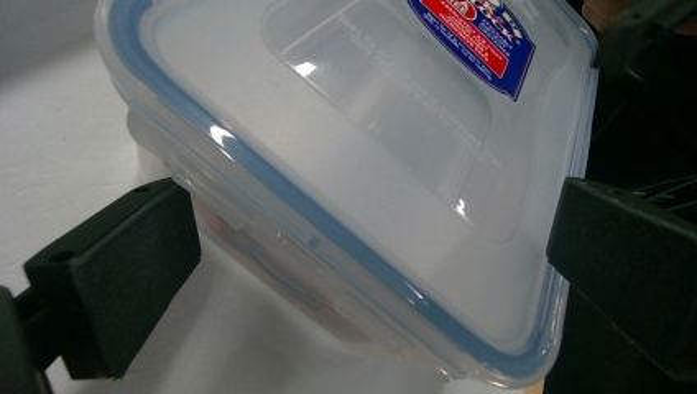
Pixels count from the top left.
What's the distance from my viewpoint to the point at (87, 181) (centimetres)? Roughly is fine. approx. 11 centimeters
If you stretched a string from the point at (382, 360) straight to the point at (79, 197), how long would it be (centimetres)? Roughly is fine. approx. 12 centimeters
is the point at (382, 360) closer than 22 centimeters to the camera yes
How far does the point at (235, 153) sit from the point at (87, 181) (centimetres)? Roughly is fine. approx. 7 centimeters
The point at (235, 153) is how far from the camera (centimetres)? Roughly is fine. approx. 7 centimeters
